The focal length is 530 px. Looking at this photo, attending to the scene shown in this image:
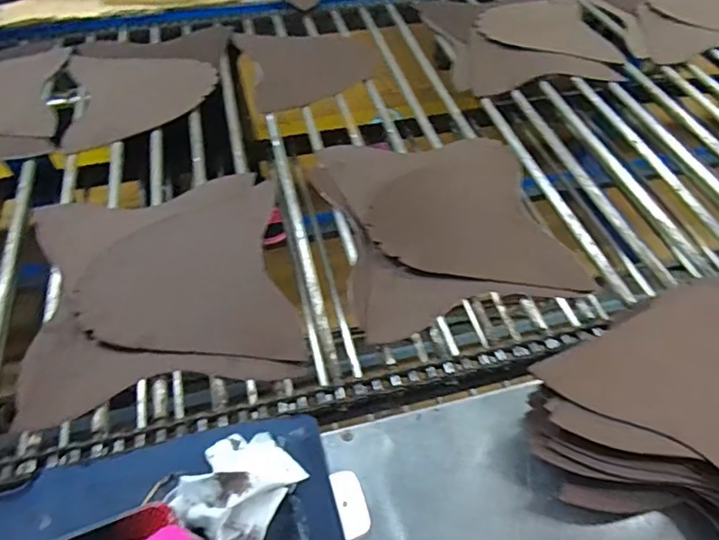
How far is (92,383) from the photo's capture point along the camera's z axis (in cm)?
51.8

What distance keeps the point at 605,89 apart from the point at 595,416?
2.111 ft

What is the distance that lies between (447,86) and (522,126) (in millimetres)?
147

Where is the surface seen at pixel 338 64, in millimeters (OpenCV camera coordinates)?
(-37, -356, 908)

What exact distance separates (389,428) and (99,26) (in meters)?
0.917

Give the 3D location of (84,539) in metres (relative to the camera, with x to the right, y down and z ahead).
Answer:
(-0.173, 0.169, 0.329)

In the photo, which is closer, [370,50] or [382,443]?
[382,443]

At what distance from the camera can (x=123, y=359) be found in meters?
0.531

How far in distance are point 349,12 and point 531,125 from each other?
45.8cm

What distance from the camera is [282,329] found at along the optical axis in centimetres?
56.4

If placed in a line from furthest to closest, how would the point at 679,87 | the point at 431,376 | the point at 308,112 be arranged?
the point at 679,87 → the point at 308,112 → the point at 431,376

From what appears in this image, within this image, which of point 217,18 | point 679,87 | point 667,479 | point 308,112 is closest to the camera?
point 667,479

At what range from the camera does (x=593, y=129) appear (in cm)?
80.7

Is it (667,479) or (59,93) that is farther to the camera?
(59,93)

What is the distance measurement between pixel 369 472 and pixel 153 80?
716 millimetres

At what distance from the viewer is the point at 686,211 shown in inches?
26.71

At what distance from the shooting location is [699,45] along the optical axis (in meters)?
0.966

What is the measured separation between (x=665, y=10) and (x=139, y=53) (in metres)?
1.021

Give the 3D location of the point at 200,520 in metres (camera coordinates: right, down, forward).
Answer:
(-0.119, 0.188, 0.395)

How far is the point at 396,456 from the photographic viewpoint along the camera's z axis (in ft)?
1.518

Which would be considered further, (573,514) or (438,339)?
(438,339)

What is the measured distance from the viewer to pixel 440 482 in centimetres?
44.9

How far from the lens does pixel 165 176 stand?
731 millimetres
